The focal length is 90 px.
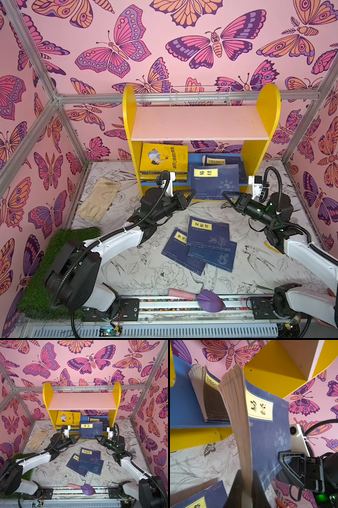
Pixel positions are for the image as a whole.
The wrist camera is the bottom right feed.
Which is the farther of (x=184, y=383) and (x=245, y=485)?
(x=184, y=383)

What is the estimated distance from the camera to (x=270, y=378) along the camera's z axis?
348 mm

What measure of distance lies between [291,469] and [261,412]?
132mm

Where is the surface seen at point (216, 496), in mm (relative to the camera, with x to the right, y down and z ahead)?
(-113, 200, 274)

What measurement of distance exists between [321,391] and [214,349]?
0.618 metres

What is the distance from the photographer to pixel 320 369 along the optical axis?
28.5cm

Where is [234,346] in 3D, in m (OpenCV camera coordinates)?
(-0.093, -0.348, 0.438)

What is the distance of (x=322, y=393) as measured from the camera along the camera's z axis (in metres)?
0.587

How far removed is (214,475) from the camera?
0.326 m

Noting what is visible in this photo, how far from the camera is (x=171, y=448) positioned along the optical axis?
0.241 metres

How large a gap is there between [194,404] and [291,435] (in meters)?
0.253

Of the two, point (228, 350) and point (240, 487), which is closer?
point (240, 487)

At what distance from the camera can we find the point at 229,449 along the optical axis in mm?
455

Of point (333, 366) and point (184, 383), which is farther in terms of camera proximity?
point (333, 366)

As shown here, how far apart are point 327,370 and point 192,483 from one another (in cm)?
80.9

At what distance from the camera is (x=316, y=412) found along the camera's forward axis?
59.7 centimetres

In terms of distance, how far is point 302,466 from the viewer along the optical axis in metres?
0.215
